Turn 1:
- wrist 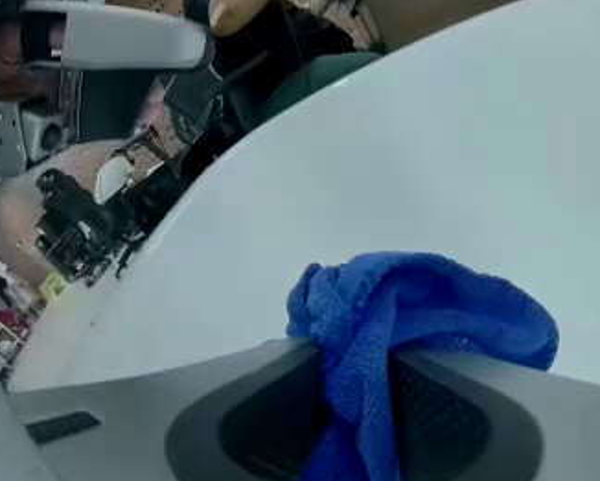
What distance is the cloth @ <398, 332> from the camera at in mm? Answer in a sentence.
Relative to the camera, the cloth @ <398, 332> sits at a depth of 91 millimetres.

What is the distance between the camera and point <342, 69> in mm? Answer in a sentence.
In this image, the depth of point <342, 69> is roughly 595 millimetres.

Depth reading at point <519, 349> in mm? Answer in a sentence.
Point <519, 349> lies at roughly 83 millimetres from the camera.

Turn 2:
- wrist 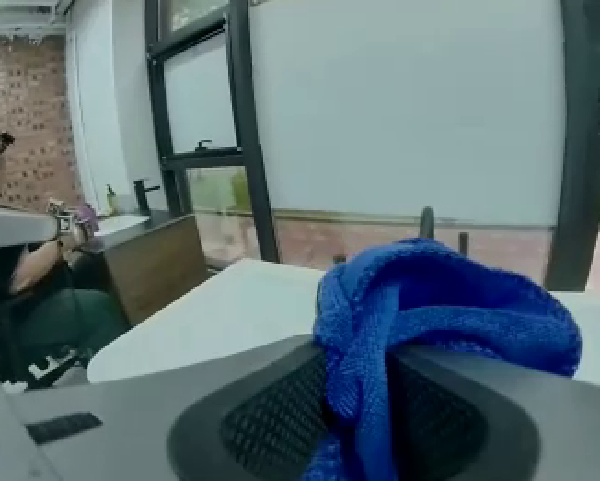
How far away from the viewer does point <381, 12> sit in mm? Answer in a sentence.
Measured from the camera, point <381, 12> is 842 millimetres away.

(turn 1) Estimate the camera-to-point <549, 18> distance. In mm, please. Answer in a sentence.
From the lens, point <549, 18> is about 158 millimetres away.

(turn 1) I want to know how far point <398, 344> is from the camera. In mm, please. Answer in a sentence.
In camera coordinates, point <398, 344> has a depth of 90 millimetres.

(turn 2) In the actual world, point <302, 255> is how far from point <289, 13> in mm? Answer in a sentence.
The distance of point <302, 255> from point <289, 13> is about 1215 millimetres.

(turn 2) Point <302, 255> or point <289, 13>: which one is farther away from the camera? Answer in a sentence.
Between point <302, 255> and point <289, 13>, the more distant from the lens is point <302, 255>.

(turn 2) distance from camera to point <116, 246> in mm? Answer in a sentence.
Relative to the camera, point <116, 246> sits at a depth of 979 millimetres.

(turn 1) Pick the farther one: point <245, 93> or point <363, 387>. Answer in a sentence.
Comparing point <363, 387> and point <245, 93>, the more distant object is point <245, 93>.

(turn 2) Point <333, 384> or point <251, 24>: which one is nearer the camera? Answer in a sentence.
In the comparison between point <333, 384> and point <251, 24>, the closer to the camera is point <333, 384>.

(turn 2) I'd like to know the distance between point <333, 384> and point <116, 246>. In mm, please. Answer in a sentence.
Between point <333, 384> and point <116, 246>, the distance is 1109 millimetres.

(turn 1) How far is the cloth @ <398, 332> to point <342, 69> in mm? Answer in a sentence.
The distance from the cloth @ <398, 332> to point <342, 69> is 677 millimetres.

